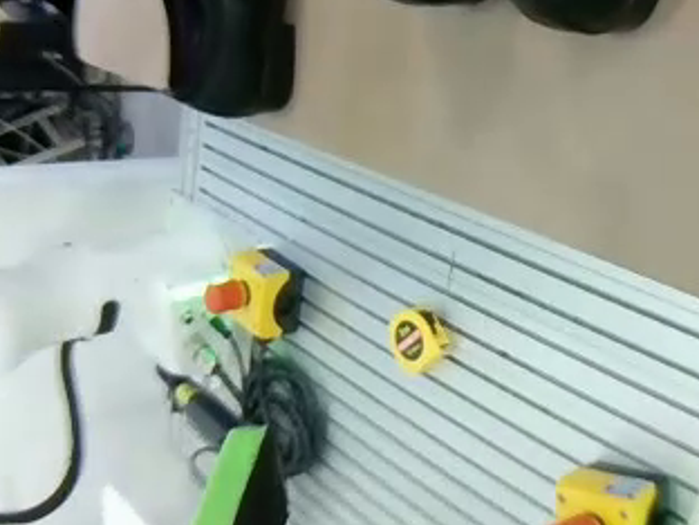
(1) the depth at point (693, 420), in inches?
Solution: The distance between the lens and point (693, 420) is 22.5 inches.
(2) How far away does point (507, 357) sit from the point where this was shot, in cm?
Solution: Seen from the camera, point (507, 357) lies at a depth of 71.2 centimetres.
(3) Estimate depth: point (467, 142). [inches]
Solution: In camera coordinates, point (467, 142) has a depth of 20.9 inches.
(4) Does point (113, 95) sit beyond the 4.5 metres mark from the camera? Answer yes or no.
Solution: no
